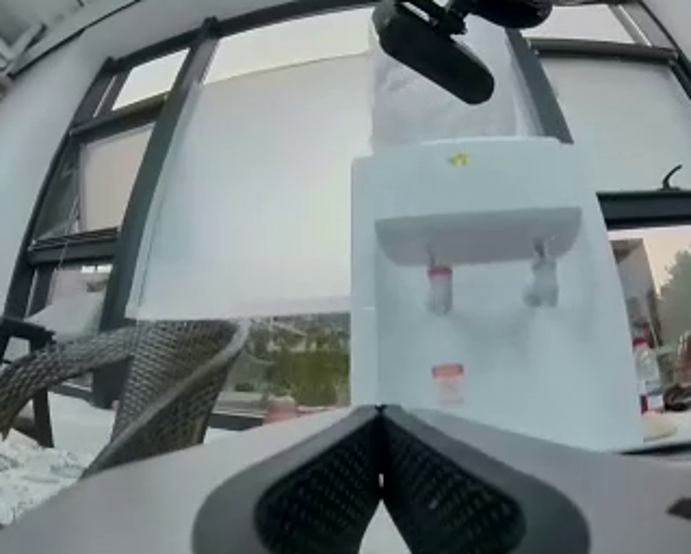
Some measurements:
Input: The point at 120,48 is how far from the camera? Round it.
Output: 173 centimetres
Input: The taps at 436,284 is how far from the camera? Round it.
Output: 31 centimetres
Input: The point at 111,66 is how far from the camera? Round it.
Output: 181 centimetres
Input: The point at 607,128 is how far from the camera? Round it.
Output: 96 centimetres
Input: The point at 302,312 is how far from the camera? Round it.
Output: 107 centimetres
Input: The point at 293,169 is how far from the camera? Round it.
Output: 123 centimetres
